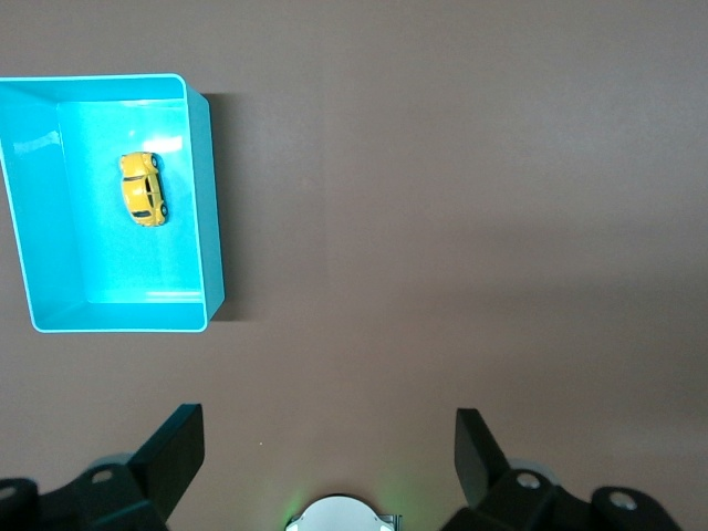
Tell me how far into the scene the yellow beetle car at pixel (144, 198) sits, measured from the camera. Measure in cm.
~59cm
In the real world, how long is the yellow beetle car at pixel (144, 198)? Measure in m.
~0.10m
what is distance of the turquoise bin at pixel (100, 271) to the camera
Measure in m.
~0.66m
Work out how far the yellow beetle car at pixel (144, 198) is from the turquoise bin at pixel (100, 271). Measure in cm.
~16cm
